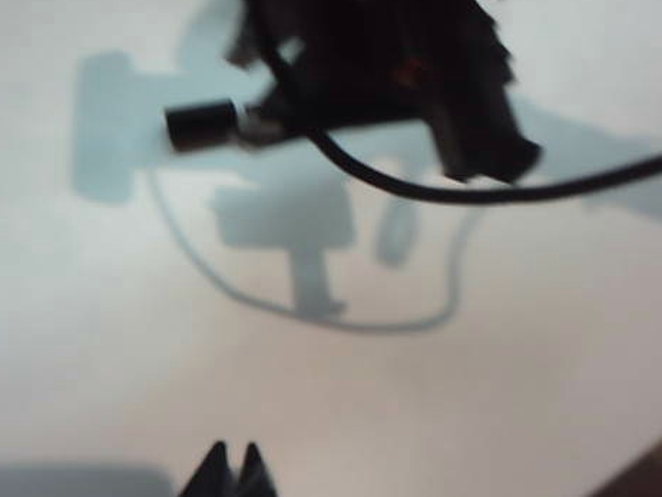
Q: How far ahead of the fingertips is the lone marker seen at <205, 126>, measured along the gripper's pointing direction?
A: 211 millimeters
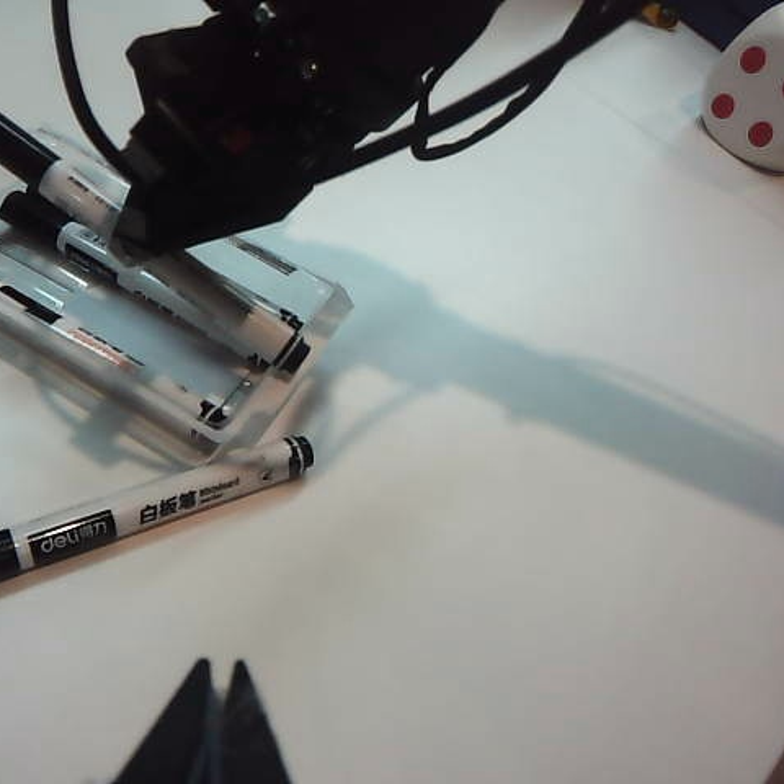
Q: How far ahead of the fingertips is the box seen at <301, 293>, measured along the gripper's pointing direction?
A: 244 millimeters
